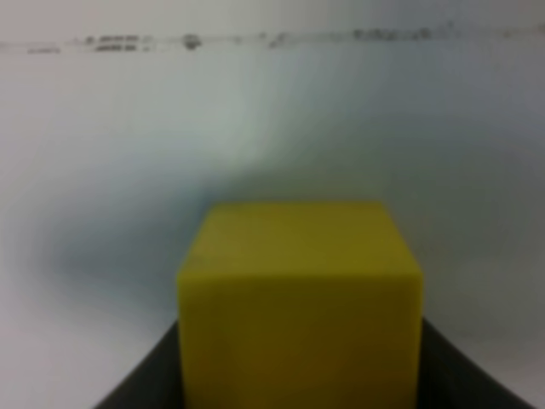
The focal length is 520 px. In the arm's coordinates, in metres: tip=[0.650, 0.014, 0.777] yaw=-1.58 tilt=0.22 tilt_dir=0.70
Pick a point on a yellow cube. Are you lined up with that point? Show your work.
Yellow cube: at (298, 307)
Going straight down, the gripper lands at: (285, 334)
Offset right in the picture ≈ 0.005 m
Offset up in the picture ≈ 0.019 m
Picture right, in the arm's axes = (cos(yaw), sin(yaw)) = (cos(-1.58), sin(-1.58)) = (-0.009, -1.000)
Picture up, in the arm's axes = (-sin(yaw), cos(yaw)) = (1.000, -0.009)
Move = offset right · picture right + offset up · picture up = 0.005 · (-0.009, -1.000) + 0.019 · (1.000, -0.009) = (0.019, -0.005) m
New position = tip + move = (0.650, 0.014) + (0.019, -0.005) = (0.669, 0.009) m
Length of the move = √(0.019² + (-0.005)²) = 0.01965 m
Lined up (within 0.02 m)? 0.01965 < 0.02, so yes
